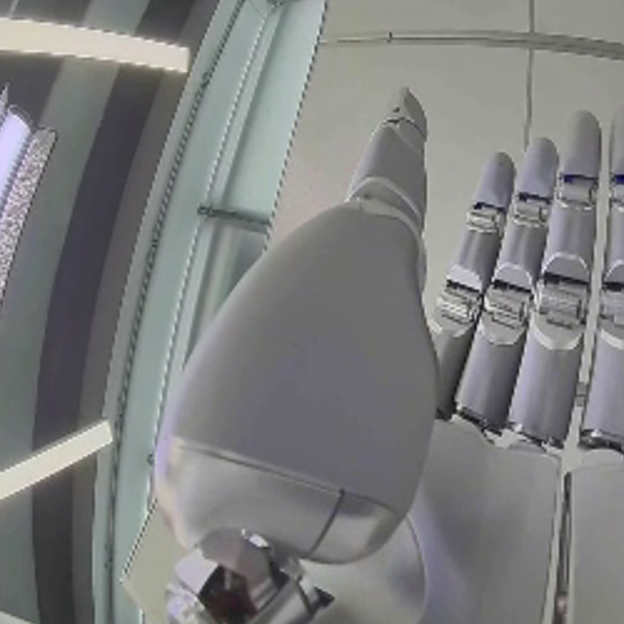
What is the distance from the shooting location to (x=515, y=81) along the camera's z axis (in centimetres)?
90.4

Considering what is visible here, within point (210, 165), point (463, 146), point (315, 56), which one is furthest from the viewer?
point (210, 165)

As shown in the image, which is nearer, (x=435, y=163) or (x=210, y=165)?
(x=435, y=163)

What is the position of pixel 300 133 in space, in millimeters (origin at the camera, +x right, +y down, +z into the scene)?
(-68, -658, 1499)

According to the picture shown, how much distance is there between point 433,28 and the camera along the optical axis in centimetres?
109.8

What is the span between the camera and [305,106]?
4.895 feet

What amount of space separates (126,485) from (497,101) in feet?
8.018

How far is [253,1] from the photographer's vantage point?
171.4 centimetres

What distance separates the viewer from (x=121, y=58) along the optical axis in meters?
1.452

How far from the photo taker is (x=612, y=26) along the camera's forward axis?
2.191 feet

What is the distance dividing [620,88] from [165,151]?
2037mm

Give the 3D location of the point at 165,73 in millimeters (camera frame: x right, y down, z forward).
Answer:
(-931, -1079, 1764)

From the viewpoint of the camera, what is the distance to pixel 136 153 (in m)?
1.789

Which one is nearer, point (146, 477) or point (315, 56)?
point (315, 56)

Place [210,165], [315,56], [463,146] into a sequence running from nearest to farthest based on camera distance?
[463,146]
[315,56]
[210,165]

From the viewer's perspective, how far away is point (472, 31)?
0.994m

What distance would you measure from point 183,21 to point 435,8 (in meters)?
1.537

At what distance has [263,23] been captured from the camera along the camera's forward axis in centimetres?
180.2

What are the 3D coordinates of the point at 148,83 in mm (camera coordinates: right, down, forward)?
(-1031, -1020, 1752)

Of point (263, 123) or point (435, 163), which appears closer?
point (435, 163)

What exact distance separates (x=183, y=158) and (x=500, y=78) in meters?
1.609

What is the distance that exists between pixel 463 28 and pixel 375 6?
18.60 inches

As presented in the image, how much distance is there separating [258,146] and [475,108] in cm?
114.5
